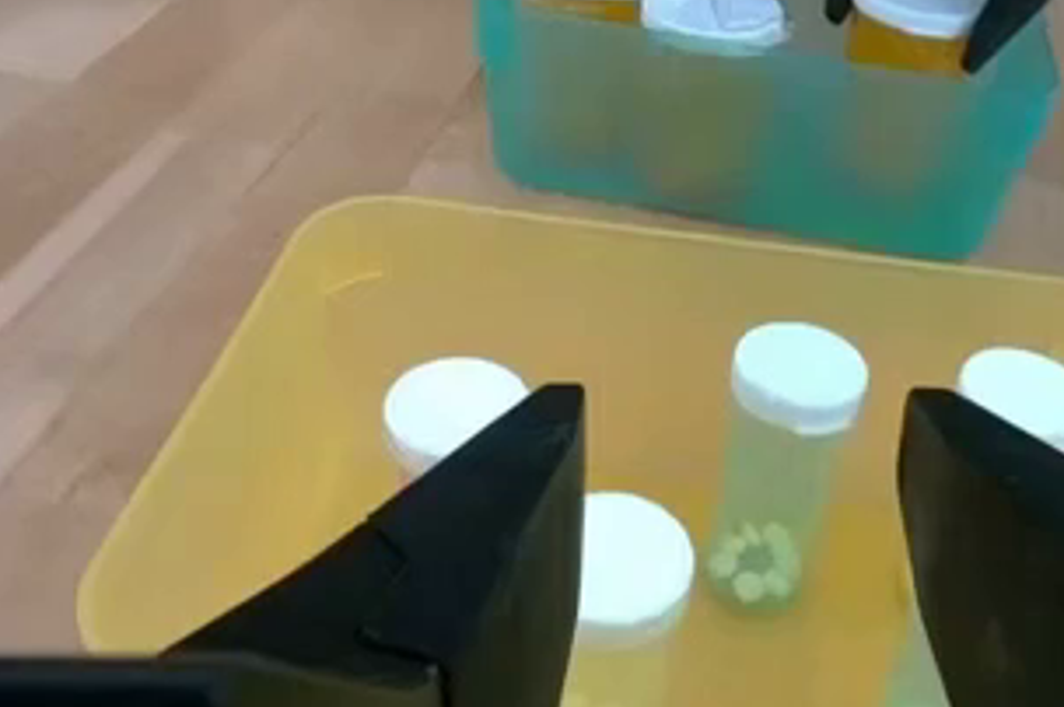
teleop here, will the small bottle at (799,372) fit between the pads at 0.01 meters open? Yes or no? no
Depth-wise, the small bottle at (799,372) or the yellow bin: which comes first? Of the small bottle at (799,372) and the yellow bin, the lower depth value goes to the small bottle.
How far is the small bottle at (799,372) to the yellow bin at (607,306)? Between the small bottle at (799,372) and the yellow bin at (607,306), the distance is 0.057 meters.
